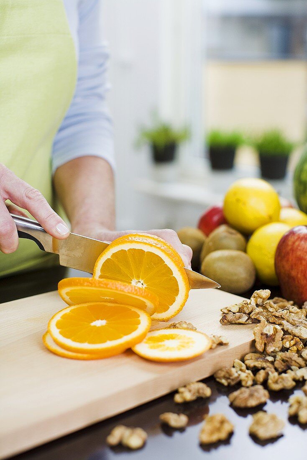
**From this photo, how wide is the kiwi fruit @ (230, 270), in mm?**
approx. 53 mm

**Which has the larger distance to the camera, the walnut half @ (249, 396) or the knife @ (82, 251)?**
the knife

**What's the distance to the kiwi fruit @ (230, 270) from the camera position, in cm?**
approx. 72.2 cm

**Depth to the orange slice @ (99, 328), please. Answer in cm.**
approx. 59.2 cm

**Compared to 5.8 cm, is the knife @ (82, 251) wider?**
no

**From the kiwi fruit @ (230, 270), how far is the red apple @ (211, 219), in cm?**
approx. 13.1 cm

